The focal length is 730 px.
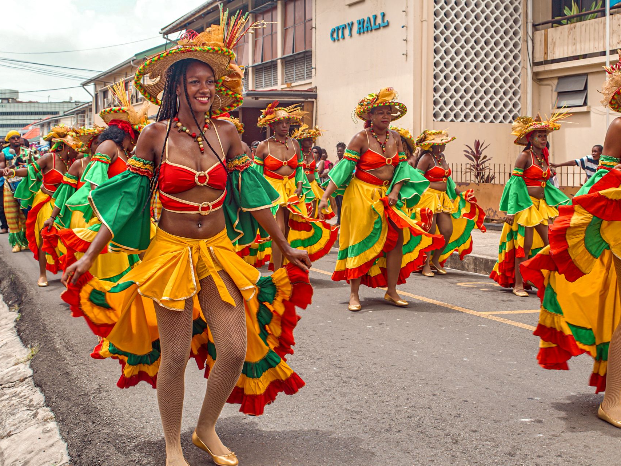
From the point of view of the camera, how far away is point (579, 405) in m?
4.64

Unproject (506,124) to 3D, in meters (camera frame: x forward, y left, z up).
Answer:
(20.31, -5.46, 3.03)

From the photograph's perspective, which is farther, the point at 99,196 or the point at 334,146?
the point at 334,146

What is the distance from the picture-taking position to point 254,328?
4.01m

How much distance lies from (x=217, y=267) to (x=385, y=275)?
15.9 ft

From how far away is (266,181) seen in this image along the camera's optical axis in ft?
13.5

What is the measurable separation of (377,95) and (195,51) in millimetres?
4223

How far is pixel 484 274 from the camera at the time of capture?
37.2 feet

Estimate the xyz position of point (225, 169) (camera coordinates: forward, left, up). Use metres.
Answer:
(3.90, 0.45, 0.34)

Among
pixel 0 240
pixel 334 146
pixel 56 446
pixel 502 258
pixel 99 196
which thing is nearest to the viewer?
pixel 99 196

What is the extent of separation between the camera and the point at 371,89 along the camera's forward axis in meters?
20.9

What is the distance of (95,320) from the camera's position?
3.95 meters

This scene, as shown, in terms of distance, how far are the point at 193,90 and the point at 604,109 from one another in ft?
52.9

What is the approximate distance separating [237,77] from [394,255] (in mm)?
4346

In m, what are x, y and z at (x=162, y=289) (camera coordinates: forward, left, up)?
(3.59, 0.72, -0.28)

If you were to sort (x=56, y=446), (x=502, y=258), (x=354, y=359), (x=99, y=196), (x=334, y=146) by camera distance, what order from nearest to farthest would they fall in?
(x=99, y=196) → (x=56, y=446) → (x=354, y=359) → (x=502, y=258) → (x=334, y=146)

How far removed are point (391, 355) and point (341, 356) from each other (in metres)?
0.41

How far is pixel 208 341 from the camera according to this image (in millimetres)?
4213

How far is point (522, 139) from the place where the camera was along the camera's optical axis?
29.2 feet

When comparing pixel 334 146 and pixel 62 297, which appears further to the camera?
pixel 334 146

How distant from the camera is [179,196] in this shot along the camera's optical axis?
3.75m

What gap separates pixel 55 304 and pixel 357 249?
3.61 metres

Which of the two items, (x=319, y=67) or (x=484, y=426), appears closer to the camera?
(x=484, y=426)
